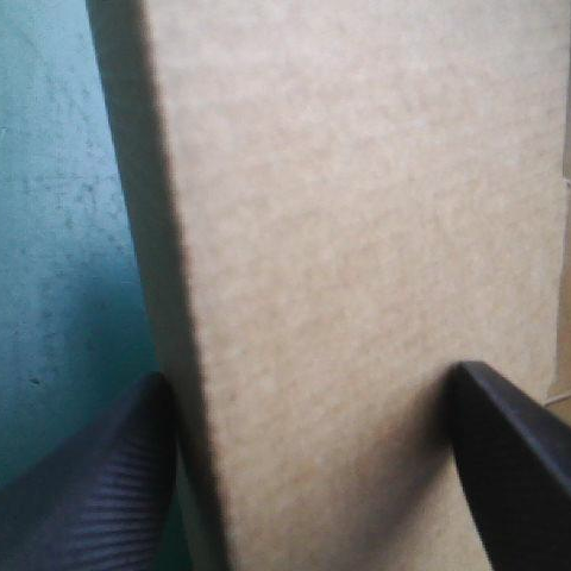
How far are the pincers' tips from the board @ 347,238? Around 1.7 in.
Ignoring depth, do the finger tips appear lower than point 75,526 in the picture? No.
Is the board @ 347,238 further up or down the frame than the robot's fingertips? Up.
